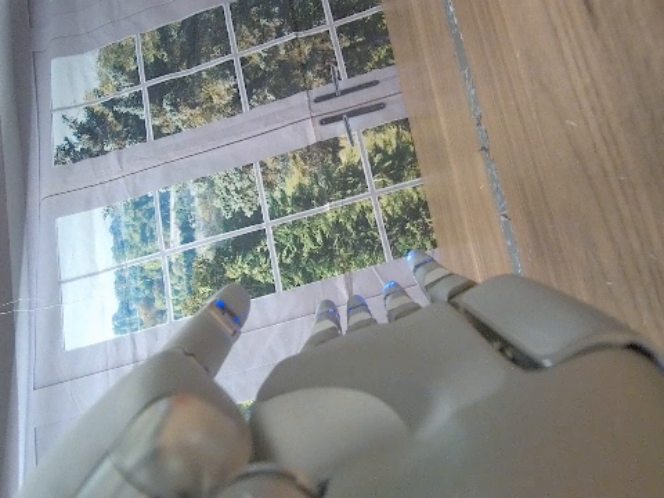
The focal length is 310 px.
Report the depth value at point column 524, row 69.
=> 0.197 m
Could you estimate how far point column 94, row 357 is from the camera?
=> 0.559 m
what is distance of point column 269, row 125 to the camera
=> 0.598 m
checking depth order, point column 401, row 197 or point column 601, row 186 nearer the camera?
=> point column 601, row 186
